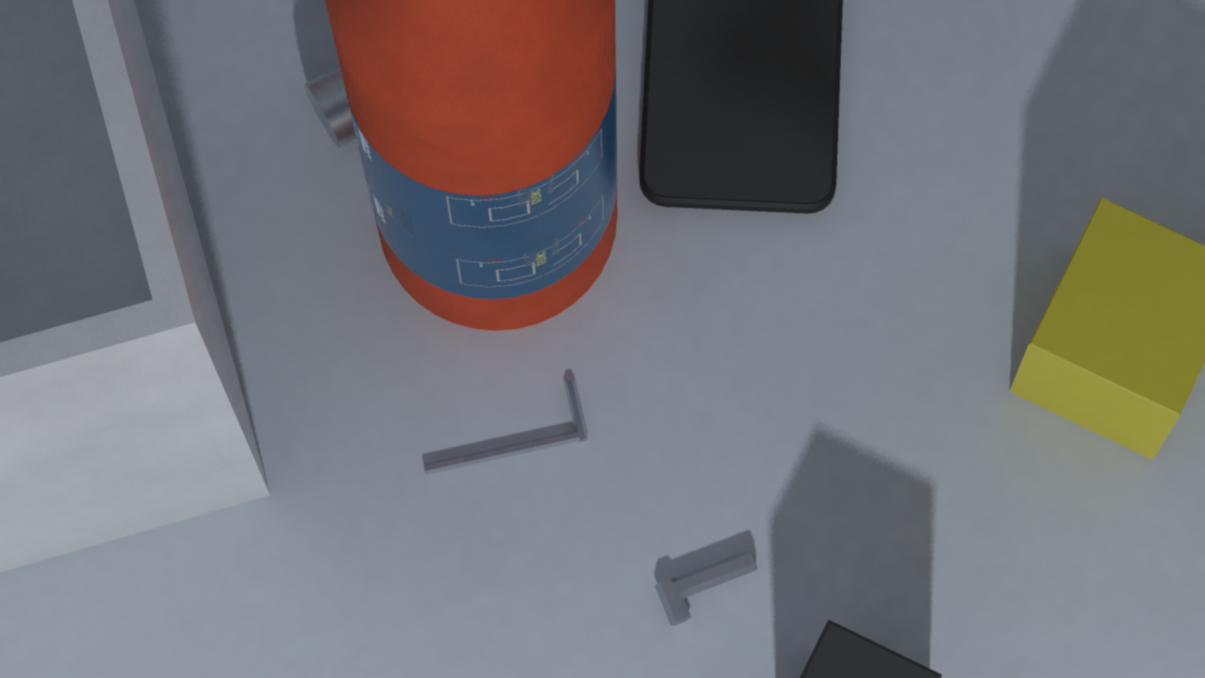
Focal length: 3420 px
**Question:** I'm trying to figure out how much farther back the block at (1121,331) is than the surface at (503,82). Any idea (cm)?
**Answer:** about 16 cm

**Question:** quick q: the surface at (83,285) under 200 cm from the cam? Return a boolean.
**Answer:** true

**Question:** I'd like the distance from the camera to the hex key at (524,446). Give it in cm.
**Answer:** about 123 cm

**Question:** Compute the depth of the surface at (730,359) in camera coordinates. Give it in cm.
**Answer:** about 124 cm

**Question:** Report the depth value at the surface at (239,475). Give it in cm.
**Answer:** about 119 cm

